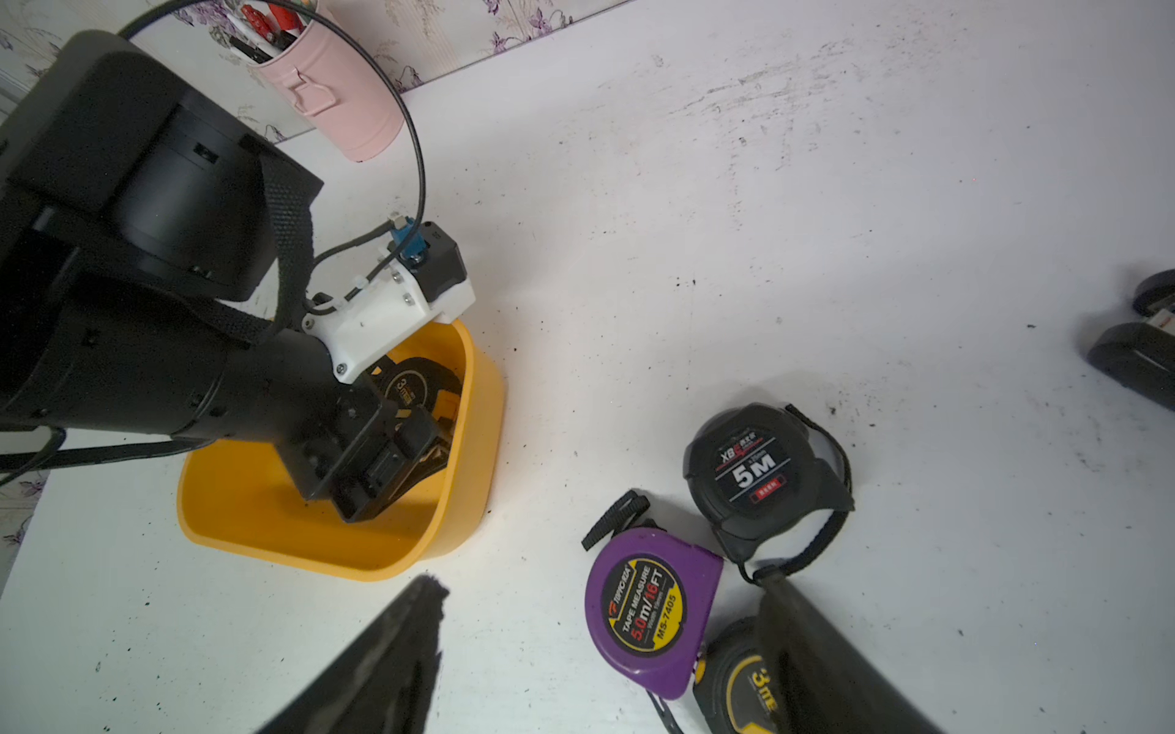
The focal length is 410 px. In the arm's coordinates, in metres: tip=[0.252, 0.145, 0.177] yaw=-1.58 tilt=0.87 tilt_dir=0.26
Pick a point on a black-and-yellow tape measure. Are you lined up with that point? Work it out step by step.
Black-and-yellow tape measure: at (738, 686)
Going straight down, the gripper lands at: (673, 563)
Error right in the picture ≈ 0.027 m
Error up in the picture ≈ -0.049 m
Picture right, in the arm's axes = (cos(yaw), sin(yaw)) = (cos(-1.58), sin(-1.58)) = (-0.009, -1.000)
Picture up, in the arm's axes = (-sin(yaw), cos(yaw)) = (1.000, -0.009)
Move = error right × picture right + error up × picture up = 0.027 × (-0.009, -1.000) + (-0.049) × (1.000, -0.009) = (-0.049, -0.027) m
New position = tip + move = (0.252, 0.145) + (-0.049, -0.027) = (0.203, 0.118) m
Distance to move = √((-0.049)² + (-0.027)²) = 0.056 m
Lined up (within 0.02 m)? 0.056 ≥ 0.02, so no
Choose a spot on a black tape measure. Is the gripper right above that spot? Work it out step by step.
Black tape measure: at (756, 470)
Going straight down, the gripper lands at: (673, 563)
Error right in the picture ≈ 0.047 m
Error up in the picture ≈ 0.043 m
Picture right, in the arm's axes = (cos(yaw), sin(yaw)) = (cos(-1.58), sin(-1.58)) = (-0.009, -1.000)
Picture up, in the arm's axes = (-sin(yaw), cos(yaw)) = (1.000, -0.009)
Move = error right × picture right + error up × picture up = 0.047 × (-0.009, -1.000) + 0.043 × (1.000, -0.009) = (0.043, -0.047) m
New position = tip + move = (0.252, 0.145) + (0.043, -0.047) = (0.295, 0.098) m
Distance to move = √(0.043² + (-0.047)²) = 0.064 m
Lined up (within 0.02 m)? 0.064 ≥ 0.02, so no
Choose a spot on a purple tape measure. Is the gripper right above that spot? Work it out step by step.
Purple tape measure: at (642, 611)
Going straight down, the gripper lands at: (673, 563)
Error right in the picture ≈ -0.017 m
Error up in the picture ≈ -0.022 m
Picture right, in the arm's axes = (cos(yaw), sin(yaw)) = (cos(-1.58), sin(-1.58)) = (-0.009, -1.000)
Picture up, in the arm's axes = (-sin(yaw), cos(yaw)) = (1.000, -0.009)
Move = error right × picture right + error up × picture up = -0.017 × (-0.009, -1.000) + (-0.022) × (1.000, -0.009) = (-0.022, 0.017) m
New position = tip + move = (0.252, 0.145) + (-0.022, 0.017) = (0.230, 0.162) m
Distance to move = √((-0.022)² + 0.017²) = 0.028 m
Lined up (within 0.02 m)? 0.028 ≥ 0.02, so no
